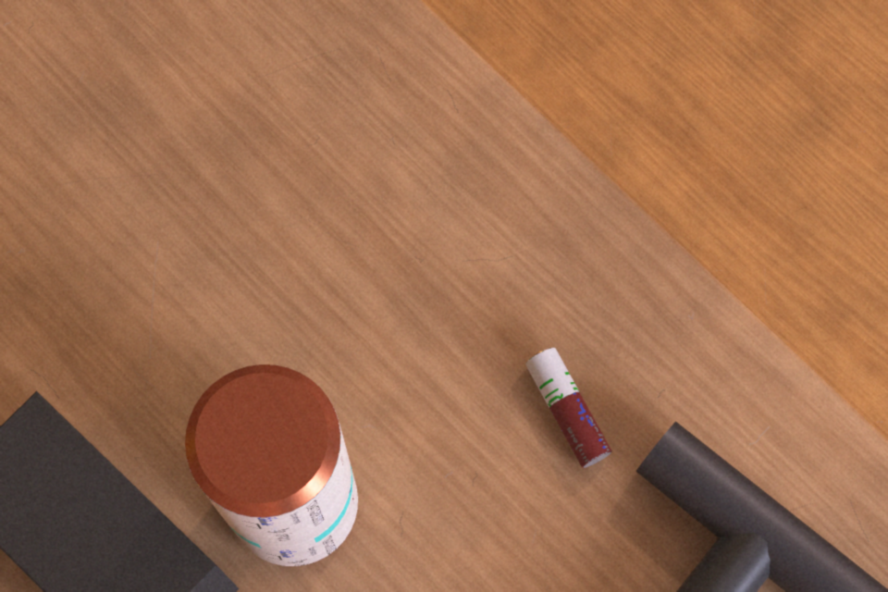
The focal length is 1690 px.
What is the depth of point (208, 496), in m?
0.570
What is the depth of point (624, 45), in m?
1.745
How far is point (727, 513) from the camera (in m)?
0.674
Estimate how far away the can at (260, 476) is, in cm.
56.3
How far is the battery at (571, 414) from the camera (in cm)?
70.6
